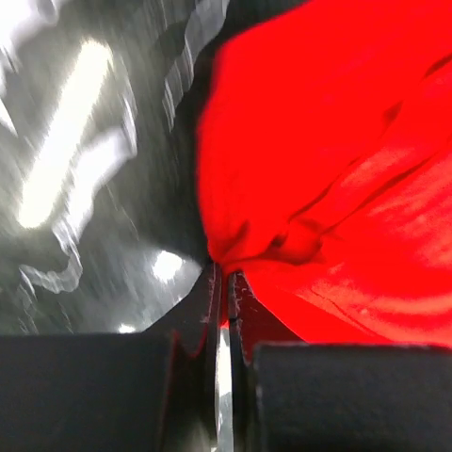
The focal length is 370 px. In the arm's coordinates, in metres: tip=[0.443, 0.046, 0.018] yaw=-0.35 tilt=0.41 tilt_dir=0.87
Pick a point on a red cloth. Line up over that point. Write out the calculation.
Red cloth: at (364, 155)
Where the gripper would land: (224, 268)
Error right in the picture ≈ 0.053 m
Error up in the picture ≈ 0.047 m
Picture right, in the arm's axes = (cos(yaw), sin(yaw)) = (cos(-0.35), sin(-0.35)) = (0.939, -0.343)
Picture up, in the arm's axes = (-sin(yaw), cos(yaw)) = (0.343, 0.939)
Move = error right × picture right + error up × picture up = 0.053 × (0.939, -0.343) + 0.047 × (0.343, 0.939) = (0.066, 0.026) m
New position = tip + move = (0.443, 0.046) + (0.066, 0.026) = (0.509, 0.072) m
Distance to move = √(0.066² + 0.026²) = 0.071 m
Already lined up (within 0.02 m)? 0.071 ≥ 0.02, so no
